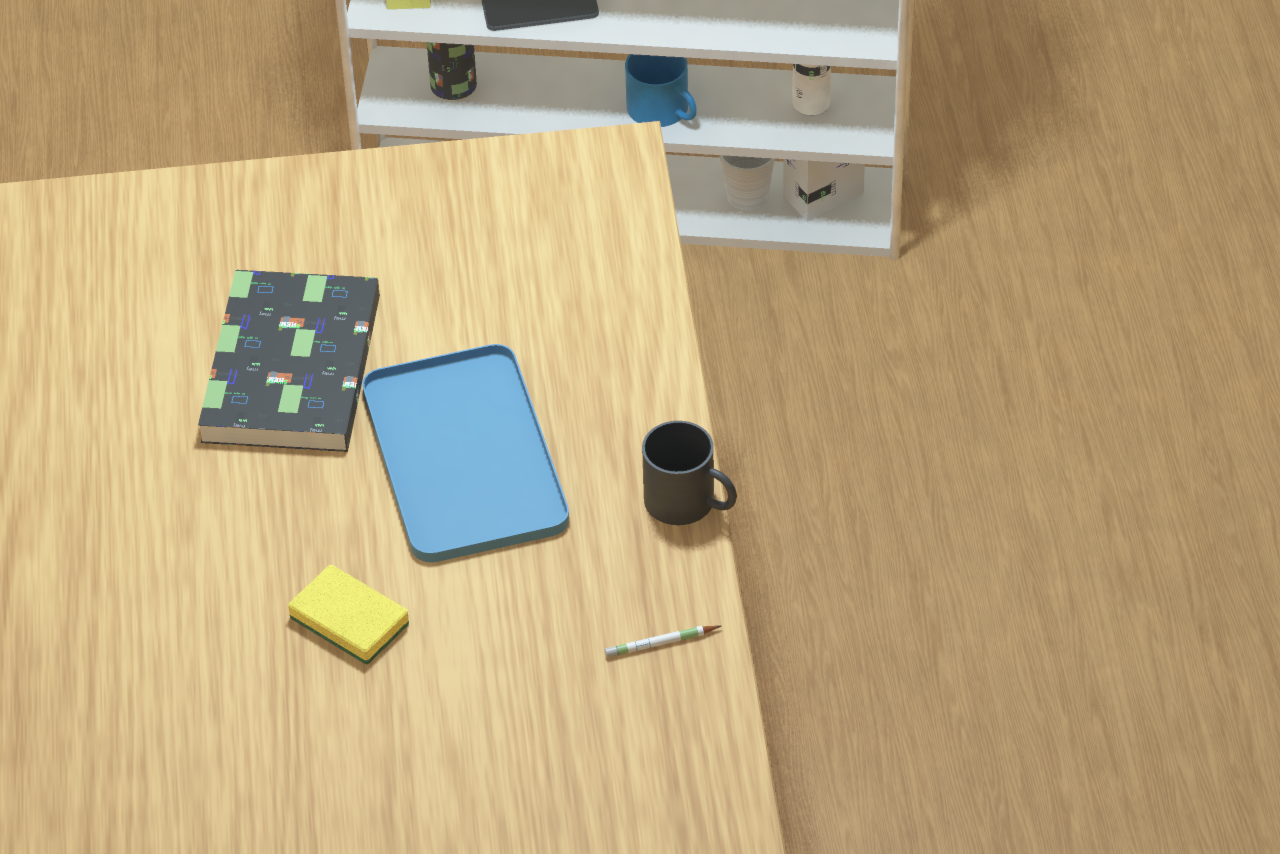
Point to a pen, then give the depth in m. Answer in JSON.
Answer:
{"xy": [658, 640], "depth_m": 4.078}

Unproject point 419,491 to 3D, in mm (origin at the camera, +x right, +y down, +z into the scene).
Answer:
(-248, 72, 4239)

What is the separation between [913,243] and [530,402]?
4.020ft

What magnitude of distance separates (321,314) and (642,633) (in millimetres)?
593

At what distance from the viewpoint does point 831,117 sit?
17.351 ft

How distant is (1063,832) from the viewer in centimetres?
469.5

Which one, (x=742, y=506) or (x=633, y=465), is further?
(x=742, y=506)

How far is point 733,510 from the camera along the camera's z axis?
5063 millimetres

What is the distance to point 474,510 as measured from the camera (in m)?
4.218

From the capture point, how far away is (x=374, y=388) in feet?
14.261

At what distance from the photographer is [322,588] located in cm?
411.9

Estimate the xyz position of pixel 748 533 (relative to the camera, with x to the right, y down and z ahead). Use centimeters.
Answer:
(14.5, 14.2, 503.5)

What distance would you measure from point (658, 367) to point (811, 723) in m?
0.668

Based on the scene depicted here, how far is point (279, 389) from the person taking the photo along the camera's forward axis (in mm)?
4311

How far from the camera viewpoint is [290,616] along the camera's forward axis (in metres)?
4.118

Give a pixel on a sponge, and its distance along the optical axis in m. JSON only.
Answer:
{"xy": [348, 614], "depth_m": 4.093}

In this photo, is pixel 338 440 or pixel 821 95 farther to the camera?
pixel 821 95

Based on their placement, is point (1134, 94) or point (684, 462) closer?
point (684, 462)

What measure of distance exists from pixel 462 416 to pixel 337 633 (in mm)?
357
